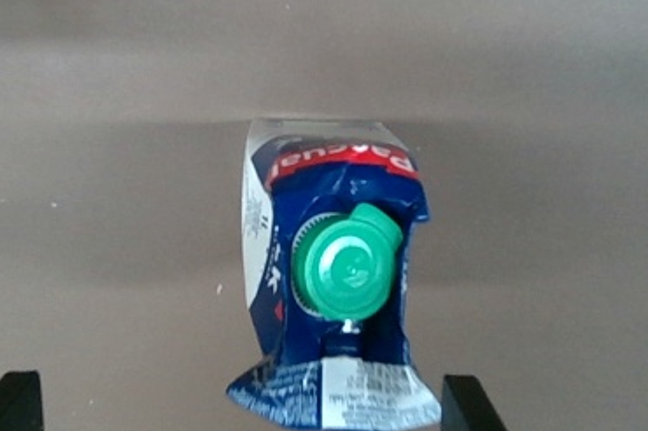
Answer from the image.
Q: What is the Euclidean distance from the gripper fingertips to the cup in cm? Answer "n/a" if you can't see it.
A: n/a
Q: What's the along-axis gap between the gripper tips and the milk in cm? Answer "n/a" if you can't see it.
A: ~3.7cm.
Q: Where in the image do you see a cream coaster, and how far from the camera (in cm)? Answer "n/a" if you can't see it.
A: n/a
